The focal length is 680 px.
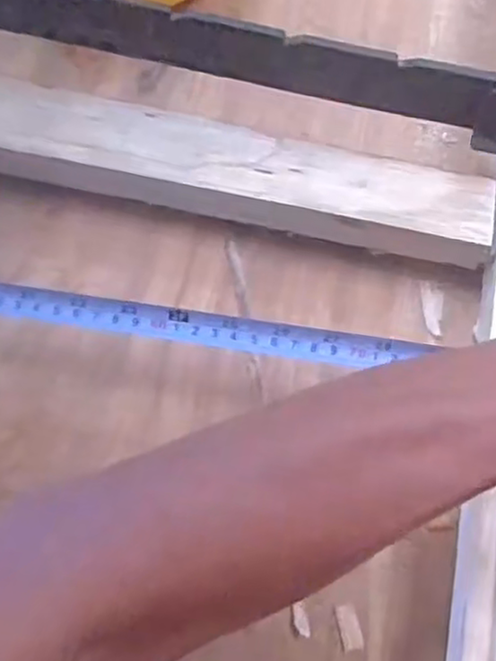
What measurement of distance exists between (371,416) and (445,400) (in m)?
0.024

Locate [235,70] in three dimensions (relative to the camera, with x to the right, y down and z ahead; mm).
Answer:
(-6, -144, 373)

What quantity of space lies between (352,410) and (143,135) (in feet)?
0.772

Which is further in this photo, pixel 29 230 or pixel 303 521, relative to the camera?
pixel 29 230

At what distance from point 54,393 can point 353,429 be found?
224 mm

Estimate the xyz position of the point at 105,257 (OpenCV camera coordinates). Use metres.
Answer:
(-0.084, -0.044, 0.406)

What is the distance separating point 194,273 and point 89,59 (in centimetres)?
16.6

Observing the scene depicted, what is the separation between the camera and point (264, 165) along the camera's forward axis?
0.372 m

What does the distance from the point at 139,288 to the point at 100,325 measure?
6.0 cm

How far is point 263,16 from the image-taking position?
44.9 cm

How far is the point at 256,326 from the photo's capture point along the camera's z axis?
1.098 ft

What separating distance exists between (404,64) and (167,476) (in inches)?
9.80

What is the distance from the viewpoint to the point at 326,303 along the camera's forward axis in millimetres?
390

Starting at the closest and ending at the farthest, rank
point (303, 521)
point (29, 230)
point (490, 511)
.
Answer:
point (303, 521) < point (490, 511) < point (29, 230)

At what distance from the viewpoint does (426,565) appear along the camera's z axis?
1.134 feet

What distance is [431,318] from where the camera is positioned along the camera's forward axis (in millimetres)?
382

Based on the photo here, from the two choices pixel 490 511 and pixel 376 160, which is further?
pixel 376 160

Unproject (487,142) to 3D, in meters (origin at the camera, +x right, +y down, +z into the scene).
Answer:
(0.131, -0.104, 0.362)

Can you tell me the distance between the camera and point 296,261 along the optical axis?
39.6cm

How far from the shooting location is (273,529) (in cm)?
20.4

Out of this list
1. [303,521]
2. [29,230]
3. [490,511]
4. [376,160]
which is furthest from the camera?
[29,230]

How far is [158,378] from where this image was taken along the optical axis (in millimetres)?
383

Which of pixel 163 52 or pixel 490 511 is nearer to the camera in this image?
pixel 490 511
